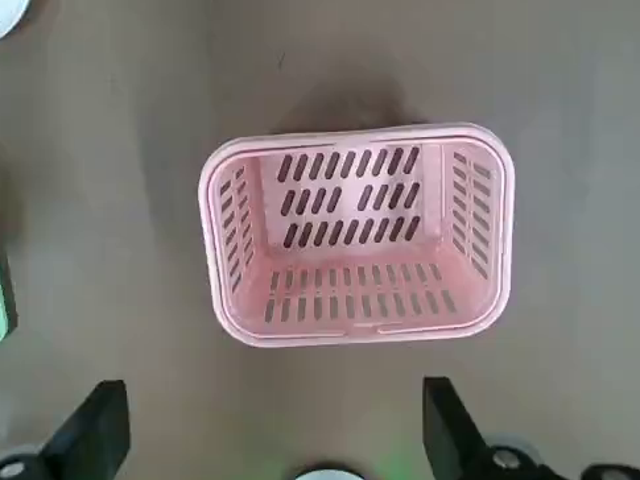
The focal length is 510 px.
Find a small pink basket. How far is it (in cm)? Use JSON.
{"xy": [346, 236], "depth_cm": 61.4}
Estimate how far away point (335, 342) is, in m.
0.48
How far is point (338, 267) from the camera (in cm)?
60.4
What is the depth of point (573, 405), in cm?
66.4
